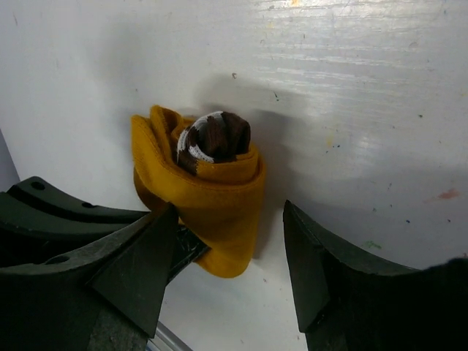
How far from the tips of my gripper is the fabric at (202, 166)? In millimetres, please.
38mm
